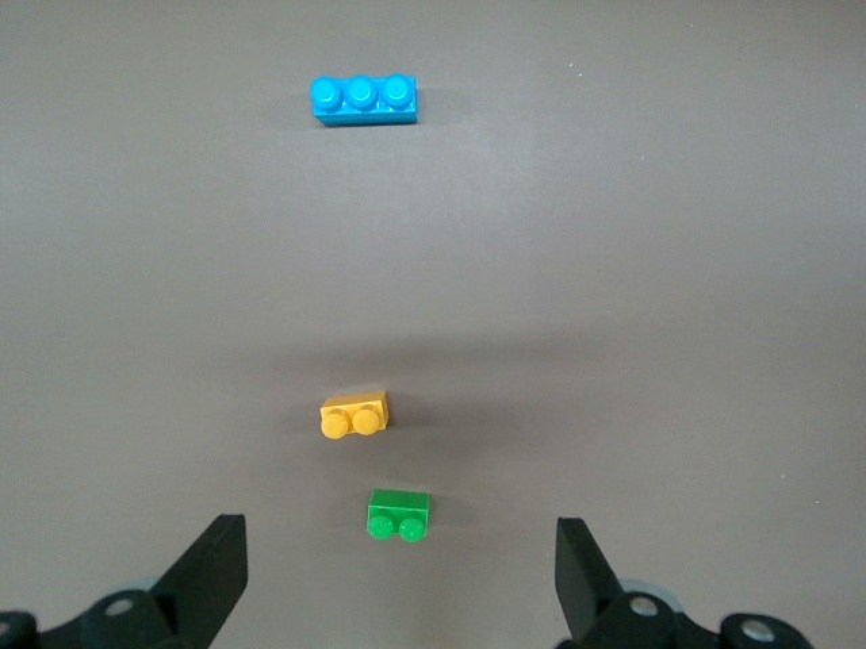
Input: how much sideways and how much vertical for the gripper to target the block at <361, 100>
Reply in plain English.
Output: It needs 0.056m left and 0.237m up.
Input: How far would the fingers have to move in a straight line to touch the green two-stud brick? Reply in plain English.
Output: It's 0.398m.
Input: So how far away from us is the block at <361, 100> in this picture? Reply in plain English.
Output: Around 0.457m.
